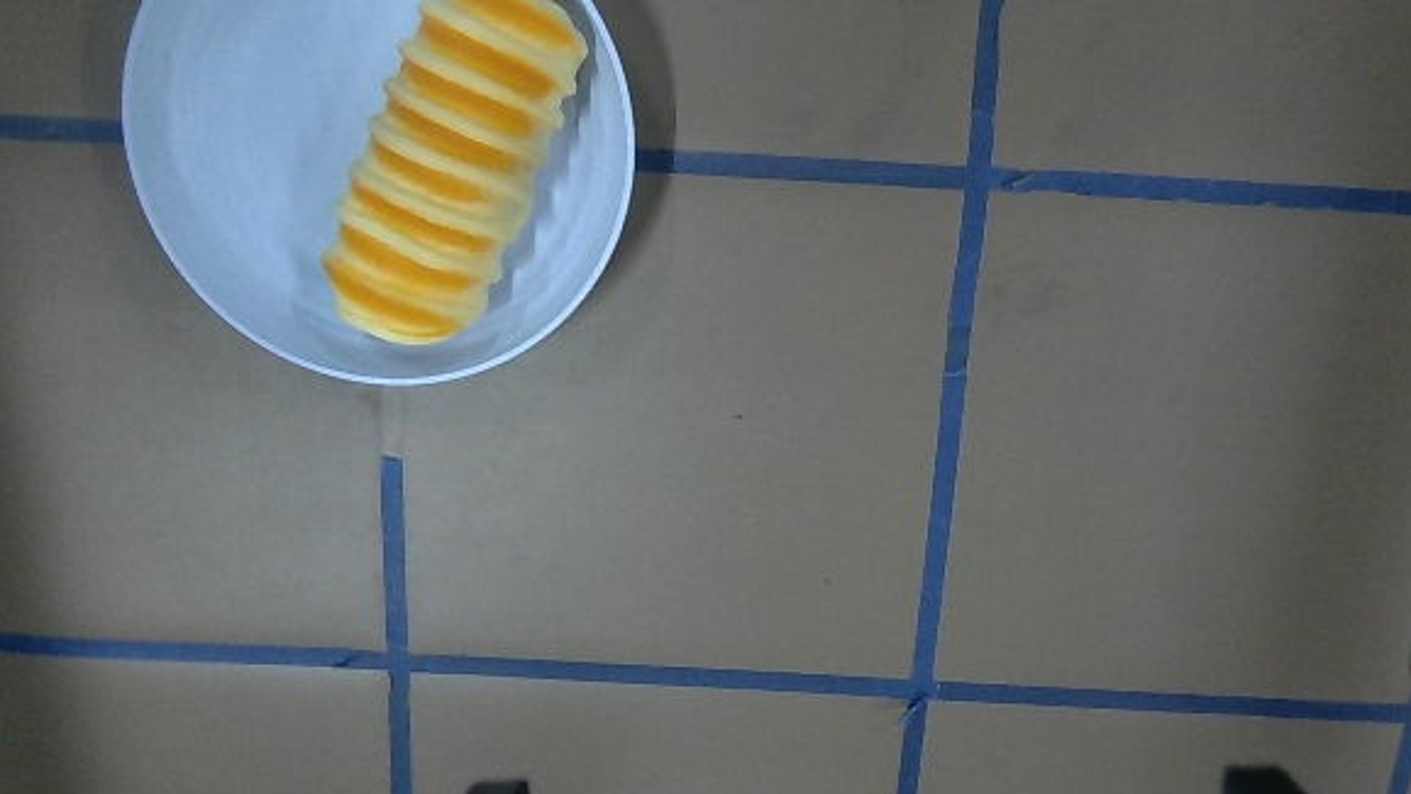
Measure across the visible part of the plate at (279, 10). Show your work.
Real size ≈ 19.8 cm
Edges: (125, 125), (631, 125)
Size in the image = 631 − 125 = 506 px
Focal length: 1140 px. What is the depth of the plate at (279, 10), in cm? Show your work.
Distance from the camera = focal length × real size / size in the image = 1140 × 19.8 / 506 = 44.6 cm
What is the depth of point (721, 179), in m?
0.476
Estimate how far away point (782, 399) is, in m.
0.500
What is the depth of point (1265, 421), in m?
0.503
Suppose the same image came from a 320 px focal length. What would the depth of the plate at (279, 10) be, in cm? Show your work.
Distance from the camera = focal length × real size / size in the image = 320 × 19.8 / 506 = 12.5 cm
